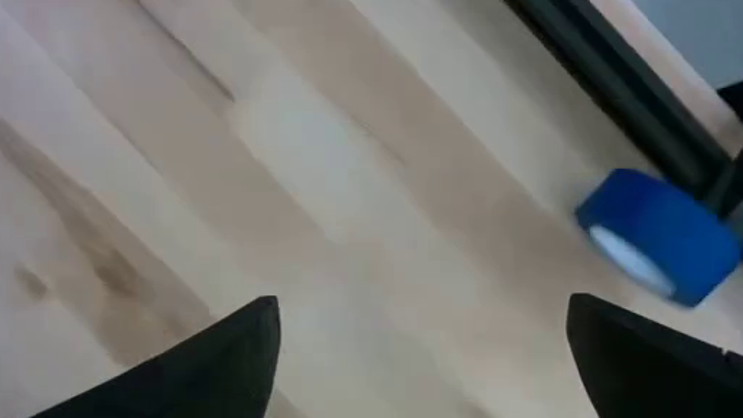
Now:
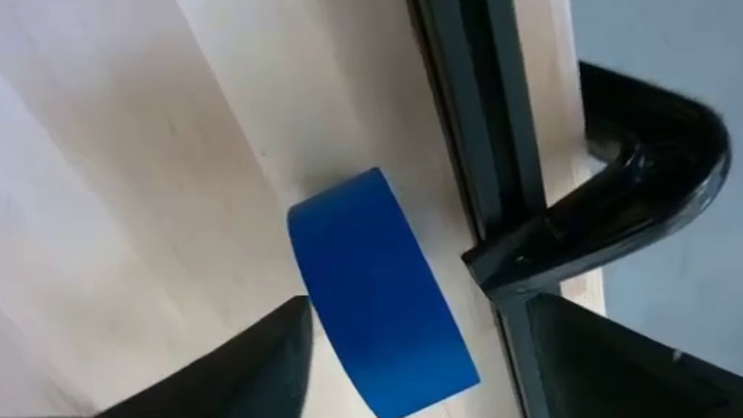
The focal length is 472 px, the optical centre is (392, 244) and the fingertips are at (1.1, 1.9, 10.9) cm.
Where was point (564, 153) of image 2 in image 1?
[732, 132]
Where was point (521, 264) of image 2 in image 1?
[733, 194]
